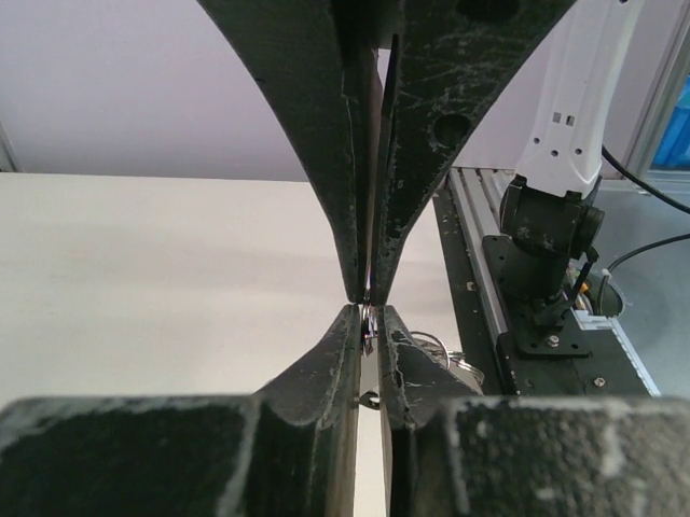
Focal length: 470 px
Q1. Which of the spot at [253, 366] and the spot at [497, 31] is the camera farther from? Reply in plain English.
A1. The spot at [253, 366], it's more distant.

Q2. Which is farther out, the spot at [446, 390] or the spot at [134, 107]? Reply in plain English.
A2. My answer is the spot at [134, 107].

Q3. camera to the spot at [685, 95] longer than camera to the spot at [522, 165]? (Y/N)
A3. Y

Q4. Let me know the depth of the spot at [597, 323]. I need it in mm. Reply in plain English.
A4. I'd estimate 458mm.

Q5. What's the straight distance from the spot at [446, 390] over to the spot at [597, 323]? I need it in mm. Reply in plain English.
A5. Looks like 451mm.

